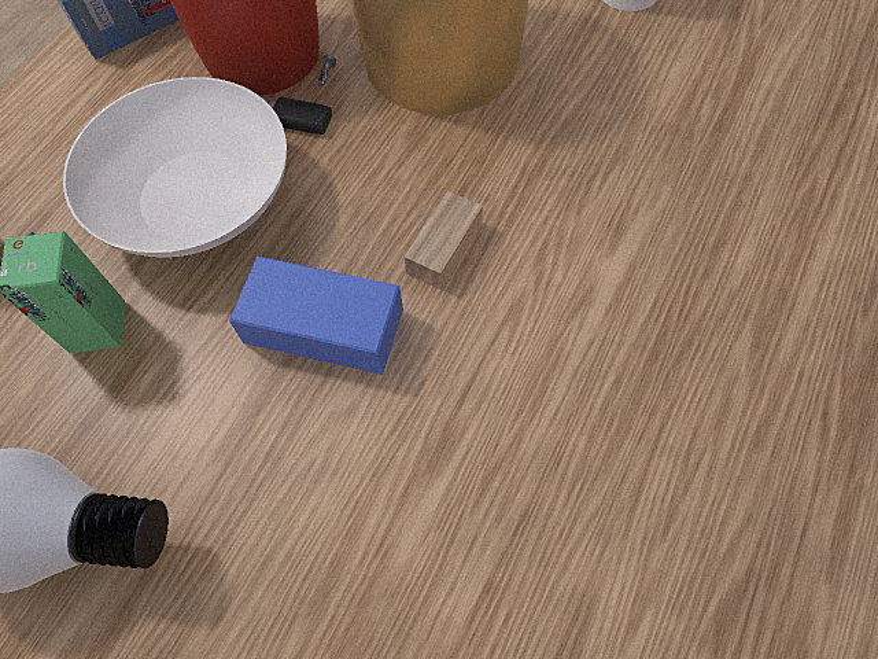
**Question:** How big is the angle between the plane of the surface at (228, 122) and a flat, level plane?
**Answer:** 43°

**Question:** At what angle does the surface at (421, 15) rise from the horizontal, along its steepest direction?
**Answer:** 89°

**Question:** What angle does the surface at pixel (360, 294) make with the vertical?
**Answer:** 90°

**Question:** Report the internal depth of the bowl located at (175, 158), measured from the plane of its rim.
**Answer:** 2.7cm

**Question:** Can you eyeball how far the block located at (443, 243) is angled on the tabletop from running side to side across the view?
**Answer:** 61°

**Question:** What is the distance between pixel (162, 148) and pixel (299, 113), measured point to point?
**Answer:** 7.4cm

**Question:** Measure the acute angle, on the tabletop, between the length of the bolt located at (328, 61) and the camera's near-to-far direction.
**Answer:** 15°

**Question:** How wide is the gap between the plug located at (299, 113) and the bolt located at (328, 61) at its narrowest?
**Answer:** 1.6cm

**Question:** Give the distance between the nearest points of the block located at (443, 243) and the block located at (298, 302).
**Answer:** 1.8cm

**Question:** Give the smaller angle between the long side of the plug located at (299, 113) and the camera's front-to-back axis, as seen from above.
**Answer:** 72°

